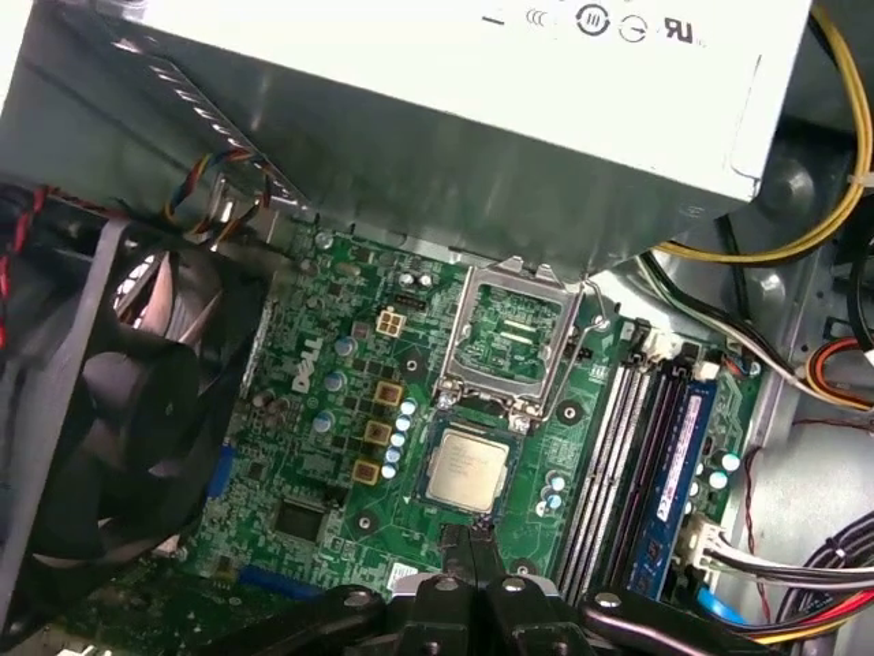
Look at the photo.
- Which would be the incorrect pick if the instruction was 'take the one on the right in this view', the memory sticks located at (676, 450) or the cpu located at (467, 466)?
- The cpu
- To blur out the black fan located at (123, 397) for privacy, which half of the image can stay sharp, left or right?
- Right
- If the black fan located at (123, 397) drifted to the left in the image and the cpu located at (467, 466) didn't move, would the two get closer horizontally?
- No
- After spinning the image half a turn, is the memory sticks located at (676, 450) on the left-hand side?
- Yes
